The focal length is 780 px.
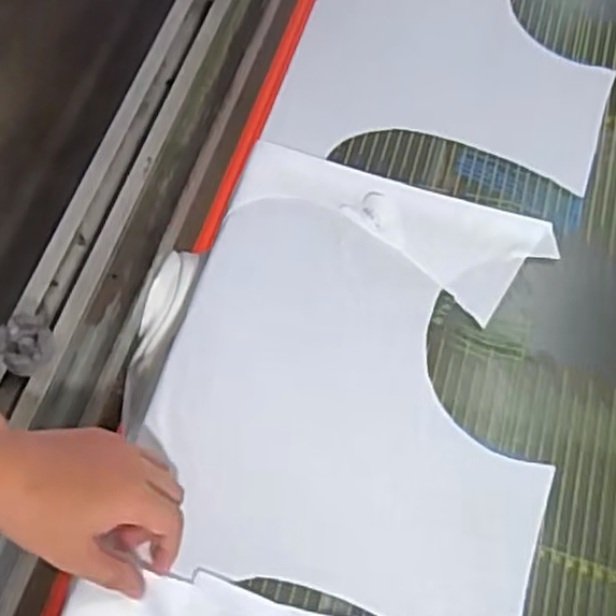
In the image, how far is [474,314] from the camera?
25.68 inches

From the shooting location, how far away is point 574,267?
68.0 centimetres

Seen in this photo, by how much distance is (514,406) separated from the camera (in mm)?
629

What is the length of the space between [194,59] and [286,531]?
1.373 feet

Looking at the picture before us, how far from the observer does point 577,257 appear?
0.68 meters

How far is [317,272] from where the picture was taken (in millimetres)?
662

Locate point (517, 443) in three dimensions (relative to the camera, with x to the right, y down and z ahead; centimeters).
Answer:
(15.9, 9.9, 61.9)

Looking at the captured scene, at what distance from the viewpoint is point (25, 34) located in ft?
6.08

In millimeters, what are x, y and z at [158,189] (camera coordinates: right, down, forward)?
(-130, -105, 665)

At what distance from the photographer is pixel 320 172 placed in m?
0.68

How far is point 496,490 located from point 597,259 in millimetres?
223

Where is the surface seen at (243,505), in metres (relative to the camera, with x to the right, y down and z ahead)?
(-0.049, 0.142, 0.598)

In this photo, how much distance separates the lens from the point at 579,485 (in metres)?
0.62

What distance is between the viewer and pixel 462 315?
0.65 meters
